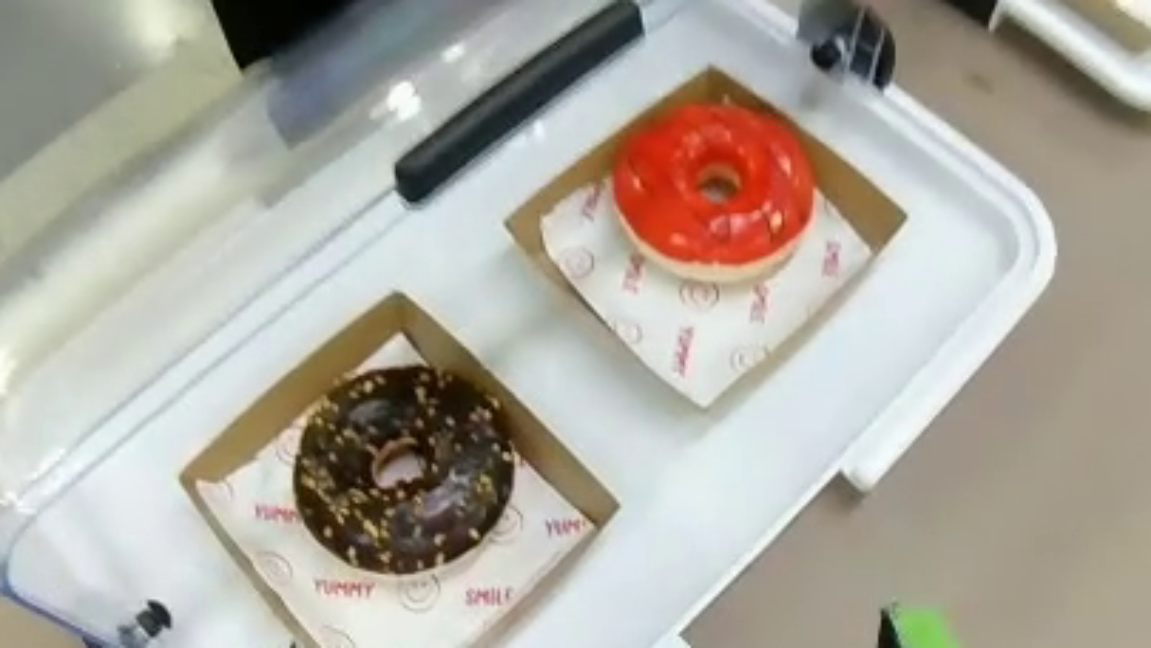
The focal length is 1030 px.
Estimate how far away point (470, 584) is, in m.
0.41
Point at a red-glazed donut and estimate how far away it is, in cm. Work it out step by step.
Position in the image: (714, 180)
Endpoints: (615, 191), (814, 191)
Size in the image = 814 - 615 = 199 px
Real size ~ 9.4 cm
Distance = focal length * real size / size in the image = 1030 * 9.4 / 199 = 48.7 cm
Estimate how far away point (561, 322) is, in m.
0.48
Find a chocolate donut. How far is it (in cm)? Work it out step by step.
Position in the image: (410, 524)
Endpoints: (300, 453), (513, 488)
Size in the image = sqrt((513 - 300)**2 + (488 - 453)**2) = 216 px
Real size ~ 9.2 cm
Distance = focal length * real size / size in the image = 1030 * 9.2 / 216 = 43.9 cm
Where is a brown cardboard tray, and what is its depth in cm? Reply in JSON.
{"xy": [396, 316], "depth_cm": 45.5}
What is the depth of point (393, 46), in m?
0.32
